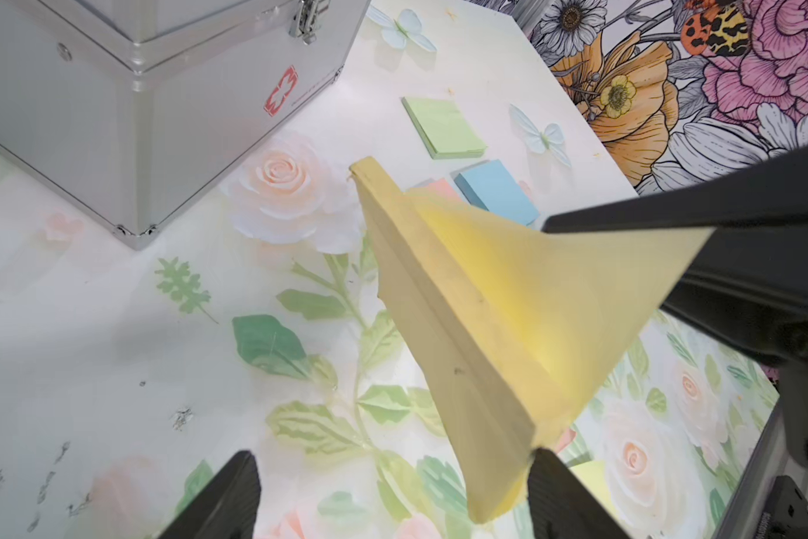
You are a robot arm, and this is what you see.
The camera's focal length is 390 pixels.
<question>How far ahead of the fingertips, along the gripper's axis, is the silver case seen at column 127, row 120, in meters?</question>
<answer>0.098</answer>
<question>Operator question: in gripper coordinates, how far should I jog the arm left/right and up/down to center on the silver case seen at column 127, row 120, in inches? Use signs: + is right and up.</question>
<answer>[-4.2, 2.4]</answer>
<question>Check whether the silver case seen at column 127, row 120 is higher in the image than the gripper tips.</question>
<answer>yes</answer>
